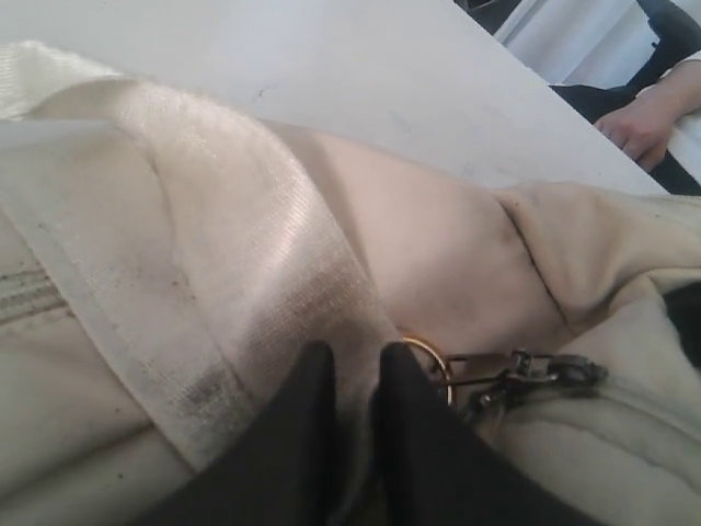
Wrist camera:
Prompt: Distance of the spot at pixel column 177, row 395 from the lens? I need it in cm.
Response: 10.5 cm

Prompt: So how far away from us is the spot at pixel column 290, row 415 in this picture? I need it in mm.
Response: 85 mm

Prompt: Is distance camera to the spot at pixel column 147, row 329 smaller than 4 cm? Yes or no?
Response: no

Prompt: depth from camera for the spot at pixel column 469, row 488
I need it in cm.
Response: 6.6 cm

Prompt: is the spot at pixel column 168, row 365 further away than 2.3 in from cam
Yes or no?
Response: yes

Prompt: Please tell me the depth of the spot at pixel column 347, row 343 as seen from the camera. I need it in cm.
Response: 12.0 cm

